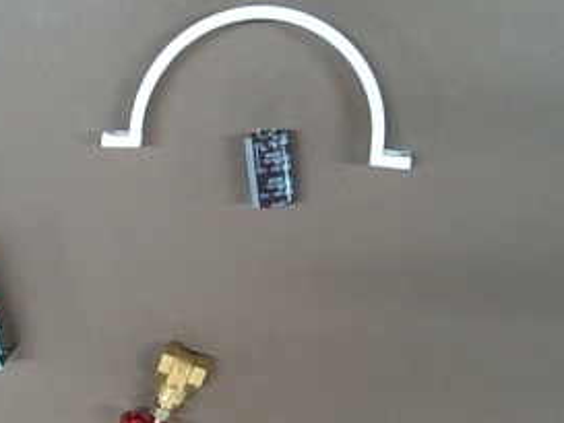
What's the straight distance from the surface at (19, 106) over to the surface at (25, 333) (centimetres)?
A straight line from the surface at (19, 106) to the surface at (25, 333) would be 16.5 cm long.

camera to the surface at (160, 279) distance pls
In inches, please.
The range from the camera to the surface at (160, 279) is 22.2 in.

